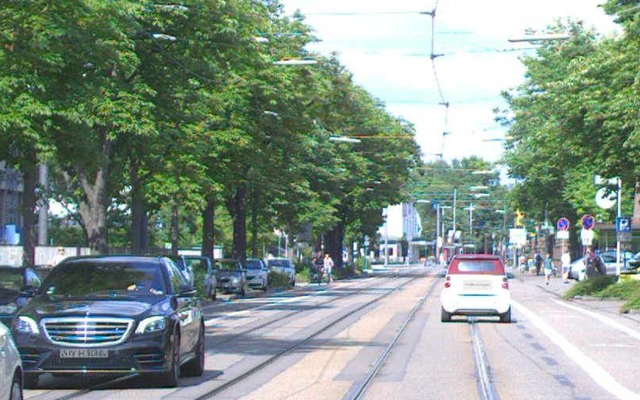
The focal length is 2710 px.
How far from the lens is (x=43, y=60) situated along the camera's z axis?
4927cm

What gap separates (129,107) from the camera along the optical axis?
65352 mm

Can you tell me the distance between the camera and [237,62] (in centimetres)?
7973

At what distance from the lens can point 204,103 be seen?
257ft

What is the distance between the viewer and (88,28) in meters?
47.8

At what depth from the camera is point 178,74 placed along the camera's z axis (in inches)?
2764
